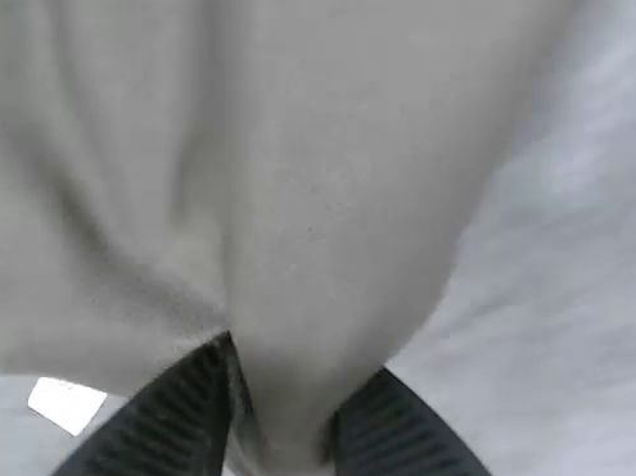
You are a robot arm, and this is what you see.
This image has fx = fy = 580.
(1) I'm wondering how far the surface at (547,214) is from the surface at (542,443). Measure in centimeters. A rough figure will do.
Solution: 8 cm
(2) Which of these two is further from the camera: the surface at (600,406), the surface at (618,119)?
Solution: the surface at (600,406)
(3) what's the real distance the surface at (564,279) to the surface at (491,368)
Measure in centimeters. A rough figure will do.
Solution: 4 cm
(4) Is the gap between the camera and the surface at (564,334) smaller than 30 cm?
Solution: yes
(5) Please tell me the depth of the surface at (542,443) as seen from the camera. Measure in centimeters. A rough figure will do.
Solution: 20 cm
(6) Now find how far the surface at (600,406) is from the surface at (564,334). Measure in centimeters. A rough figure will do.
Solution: 3 cm
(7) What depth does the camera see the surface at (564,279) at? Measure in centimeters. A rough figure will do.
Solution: 17 cm
